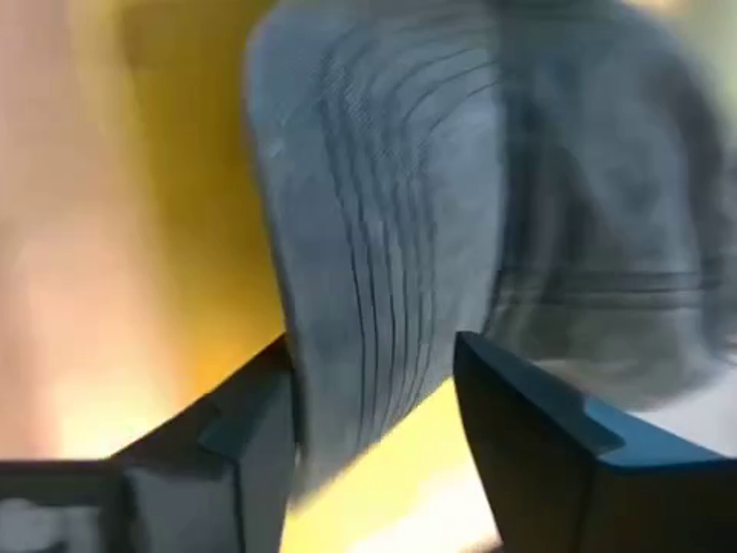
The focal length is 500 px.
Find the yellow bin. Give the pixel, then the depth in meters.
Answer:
(183, 185), 0.170 meters

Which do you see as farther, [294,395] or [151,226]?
[151,226]

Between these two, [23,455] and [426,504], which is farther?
[426,504]

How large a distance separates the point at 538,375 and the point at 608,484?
0.092 feet

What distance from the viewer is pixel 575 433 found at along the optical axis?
65 millimetres

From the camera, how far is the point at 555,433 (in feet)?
0.219

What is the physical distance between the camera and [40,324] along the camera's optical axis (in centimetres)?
16.0

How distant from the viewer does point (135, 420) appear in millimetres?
191

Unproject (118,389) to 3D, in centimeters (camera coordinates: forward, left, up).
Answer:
(18.3, 9.4, -4.3)

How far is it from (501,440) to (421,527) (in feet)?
0.932

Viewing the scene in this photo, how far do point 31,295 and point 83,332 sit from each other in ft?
0.070

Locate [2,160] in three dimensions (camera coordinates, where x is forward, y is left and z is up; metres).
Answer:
(0.139, 0.107, 0.034)

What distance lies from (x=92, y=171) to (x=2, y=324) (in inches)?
2.28

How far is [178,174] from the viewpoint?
16.8 centimetres

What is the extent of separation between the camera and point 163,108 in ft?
0.519

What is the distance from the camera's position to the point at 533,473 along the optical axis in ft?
0.241

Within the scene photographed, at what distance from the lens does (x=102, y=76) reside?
0.146m
